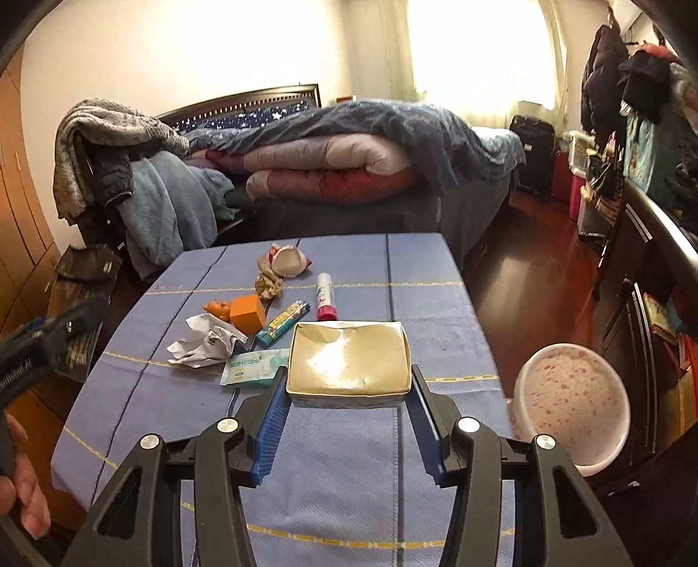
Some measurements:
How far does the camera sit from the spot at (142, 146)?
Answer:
About 585 millimetres.
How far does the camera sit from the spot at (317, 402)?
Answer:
About 107 millimetres.
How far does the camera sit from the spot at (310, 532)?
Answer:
About 145 millimetres.
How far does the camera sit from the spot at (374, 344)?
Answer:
About 117 millimetres.
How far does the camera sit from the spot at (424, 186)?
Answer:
About 584 millimetres.
